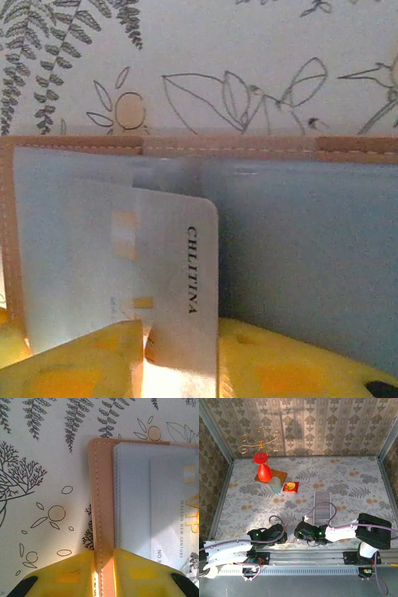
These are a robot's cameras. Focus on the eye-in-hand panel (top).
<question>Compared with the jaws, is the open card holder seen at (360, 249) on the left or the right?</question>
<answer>Right.</answer>
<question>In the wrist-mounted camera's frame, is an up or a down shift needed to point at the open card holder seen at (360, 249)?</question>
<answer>Up.</answer>
